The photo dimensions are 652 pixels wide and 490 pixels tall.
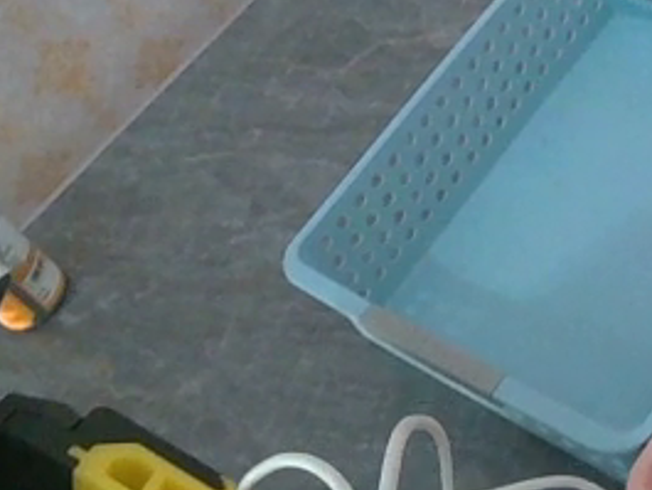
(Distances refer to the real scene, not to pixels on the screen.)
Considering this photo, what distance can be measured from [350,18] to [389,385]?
32.2 cm

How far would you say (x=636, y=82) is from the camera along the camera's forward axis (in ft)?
1.847

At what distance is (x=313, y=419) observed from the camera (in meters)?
0.523

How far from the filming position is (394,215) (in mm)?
528

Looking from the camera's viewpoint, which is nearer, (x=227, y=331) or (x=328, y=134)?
(x=227, y=331)

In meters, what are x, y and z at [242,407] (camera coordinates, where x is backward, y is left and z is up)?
(-0.550, 0.047, -0.092)

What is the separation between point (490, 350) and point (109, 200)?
1.108ft

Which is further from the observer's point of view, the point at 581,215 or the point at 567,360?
the point at 581,215

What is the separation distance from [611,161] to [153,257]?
1.008 feet

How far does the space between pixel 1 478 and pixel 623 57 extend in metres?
0.462

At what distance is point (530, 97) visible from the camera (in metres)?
0.572

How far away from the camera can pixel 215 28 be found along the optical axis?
2.864 ft

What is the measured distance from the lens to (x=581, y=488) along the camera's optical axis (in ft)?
1.435

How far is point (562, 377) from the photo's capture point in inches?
18.55

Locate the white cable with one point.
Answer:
[389, 466]

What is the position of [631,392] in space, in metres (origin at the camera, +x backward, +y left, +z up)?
(-0.451, -0.145, -0.070)

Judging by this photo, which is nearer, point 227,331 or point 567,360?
point 567,360

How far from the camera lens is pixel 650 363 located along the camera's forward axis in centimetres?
45.5
